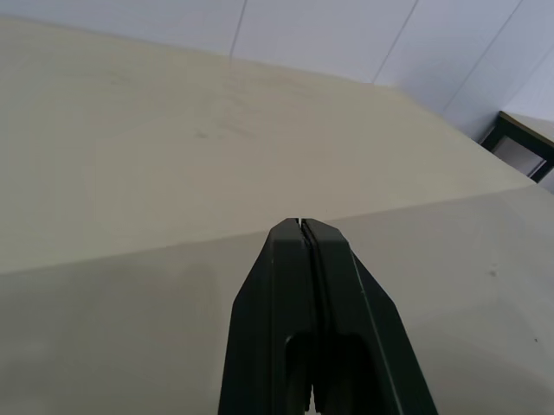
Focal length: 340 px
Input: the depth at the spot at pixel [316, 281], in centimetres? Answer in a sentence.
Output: The estimated depth of the spot at pixel [316, 281] from the camera is 6.8 centimetres.
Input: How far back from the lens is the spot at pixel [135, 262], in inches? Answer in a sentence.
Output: From the lens, the spot at pixel [135, 262] is about 7.2 inches away.
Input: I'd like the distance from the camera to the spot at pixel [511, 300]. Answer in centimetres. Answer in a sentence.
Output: The estimated depth of the spot at pixel [511, 300] from the camera is 27.7 centimetres.
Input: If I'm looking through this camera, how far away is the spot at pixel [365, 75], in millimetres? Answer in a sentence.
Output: The range from the camera to the spot at pixel [365, 75] is 691 millimetres.
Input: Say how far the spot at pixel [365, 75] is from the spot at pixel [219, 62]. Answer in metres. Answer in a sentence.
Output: A string stretched from the spot at pixel [365, 75] to the spot at pixel [219, 62] would measure 0.348 metres.
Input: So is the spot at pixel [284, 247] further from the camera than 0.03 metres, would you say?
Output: Yes
